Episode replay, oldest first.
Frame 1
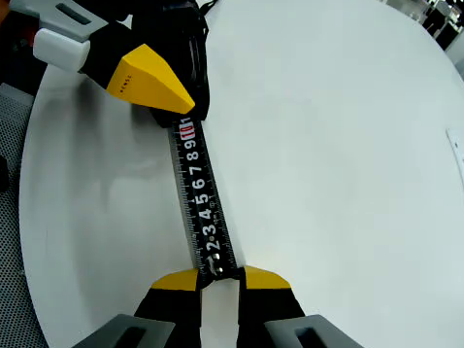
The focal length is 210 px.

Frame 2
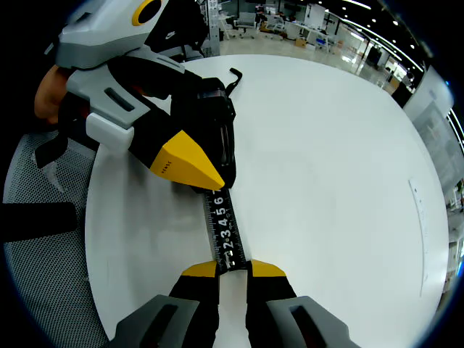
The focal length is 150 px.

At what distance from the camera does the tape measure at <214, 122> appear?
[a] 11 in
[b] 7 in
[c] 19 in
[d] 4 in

d

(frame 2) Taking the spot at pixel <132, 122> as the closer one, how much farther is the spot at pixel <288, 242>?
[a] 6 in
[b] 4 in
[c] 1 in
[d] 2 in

d

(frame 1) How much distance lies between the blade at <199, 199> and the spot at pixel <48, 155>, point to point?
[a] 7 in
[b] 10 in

a

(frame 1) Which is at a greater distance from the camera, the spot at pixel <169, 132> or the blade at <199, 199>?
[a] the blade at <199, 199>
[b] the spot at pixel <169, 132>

b

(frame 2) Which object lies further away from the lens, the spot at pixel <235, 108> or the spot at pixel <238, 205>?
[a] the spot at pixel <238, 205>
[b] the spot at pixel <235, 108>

b

